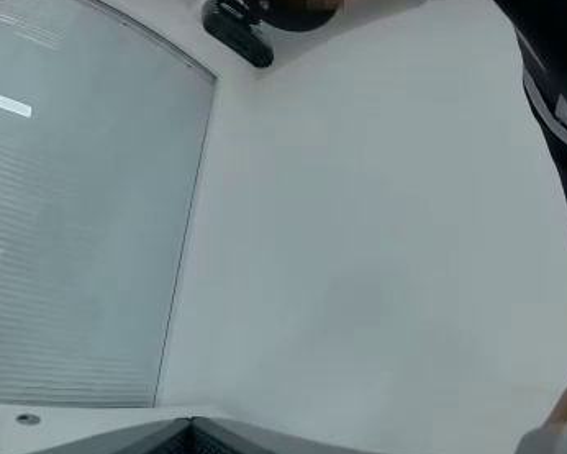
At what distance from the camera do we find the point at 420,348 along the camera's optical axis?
659 millimetres

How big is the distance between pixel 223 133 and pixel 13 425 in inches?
54.80

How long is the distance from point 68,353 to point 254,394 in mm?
692

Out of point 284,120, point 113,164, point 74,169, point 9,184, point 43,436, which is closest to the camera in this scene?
point 43,436

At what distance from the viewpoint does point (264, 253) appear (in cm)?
104.9

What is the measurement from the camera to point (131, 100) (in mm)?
845

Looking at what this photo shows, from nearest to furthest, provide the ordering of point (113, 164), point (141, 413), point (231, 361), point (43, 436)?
1. point (43, 436)
2. point (141, 413)
3. point (113, 164)
4. point (231, 361)

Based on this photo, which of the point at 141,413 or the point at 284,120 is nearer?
the point at 141,413

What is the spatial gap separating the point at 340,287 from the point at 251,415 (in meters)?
0.58

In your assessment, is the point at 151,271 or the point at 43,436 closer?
the point at 43,436

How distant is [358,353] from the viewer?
28.61 inches

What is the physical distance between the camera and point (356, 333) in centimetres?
75.8

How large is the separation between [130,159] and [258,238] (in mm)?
605

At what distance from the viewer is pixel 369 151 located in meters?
1.01

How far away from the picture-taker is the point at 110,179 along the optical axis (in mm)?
718

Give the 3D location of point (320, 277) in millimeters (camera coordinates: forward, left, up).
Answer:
(896, -134, -174)

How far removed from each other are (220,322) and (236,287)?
0.17 metres

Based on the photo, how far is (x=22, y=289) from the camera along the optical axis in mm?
411

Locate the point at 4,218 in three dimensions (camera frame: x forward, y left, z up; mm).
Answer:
(410, 729, 88)

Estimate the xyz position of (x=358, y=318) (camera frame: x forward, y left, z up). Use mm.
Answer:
(777, -248, -276)

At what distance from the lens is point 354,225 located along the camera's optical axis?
0.92 m

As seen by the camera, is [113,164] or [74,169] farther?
[113,164]

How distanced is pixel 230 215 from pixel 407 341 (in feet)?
2.83
